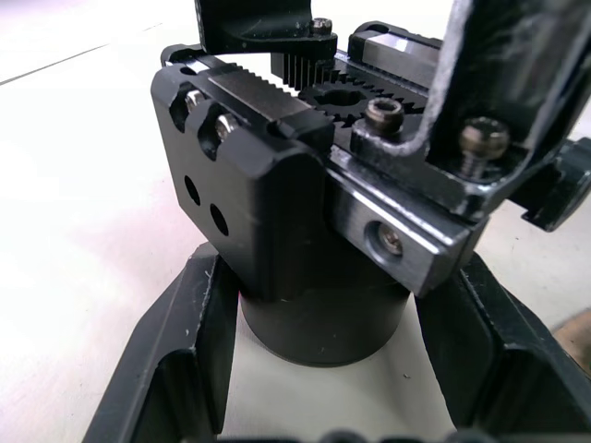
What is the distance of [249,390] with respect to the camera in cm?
9.1

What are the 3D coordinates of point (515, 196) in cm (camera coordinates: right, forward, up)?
(3.5, 6.0, 0.4)

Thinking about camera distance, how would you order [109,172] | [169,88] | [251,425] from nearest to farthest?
[169,88] → [251,425] → [109,172]

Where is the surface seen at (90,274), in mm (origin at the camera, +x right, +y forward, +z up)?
(-63, 114, -17)

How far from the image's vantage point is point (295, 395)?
0.297 feet

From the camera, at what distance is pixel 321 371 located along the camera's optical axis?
9.4cm

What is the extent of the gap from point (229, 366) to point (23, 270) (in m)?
0.08

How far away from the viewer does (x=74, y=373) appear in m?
0.09

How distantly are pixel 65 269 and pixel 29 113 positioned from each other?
11.7cm

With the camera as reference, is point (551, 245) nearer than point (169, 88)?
No

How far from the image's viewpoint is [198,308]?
6.3 cm

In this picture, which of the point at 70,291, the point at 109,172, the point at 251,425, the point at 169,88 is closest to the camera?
the point at 169,88

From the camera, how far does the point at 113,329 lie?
101 mm

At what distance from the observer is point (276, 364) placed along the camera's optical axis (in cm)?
9.5

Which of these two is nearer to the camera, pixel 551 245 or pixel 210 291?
pixel 210 291

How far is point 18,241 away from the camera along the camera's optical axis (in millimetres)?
124

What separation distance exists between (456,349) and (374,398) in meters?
0.03

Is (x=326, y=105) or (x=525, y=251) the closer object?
(x=326, y=105)

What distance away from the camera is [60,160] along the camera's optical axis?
157 mm

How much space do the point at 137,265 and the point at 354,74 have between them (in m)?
0.09

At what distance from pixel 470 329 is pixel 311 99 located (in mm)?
48

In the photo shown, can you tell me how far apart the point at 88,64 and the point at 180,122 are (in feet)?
0.73

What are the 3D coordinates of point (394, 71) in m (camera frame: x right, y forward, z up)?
(0.020, 0.076, 0.030)
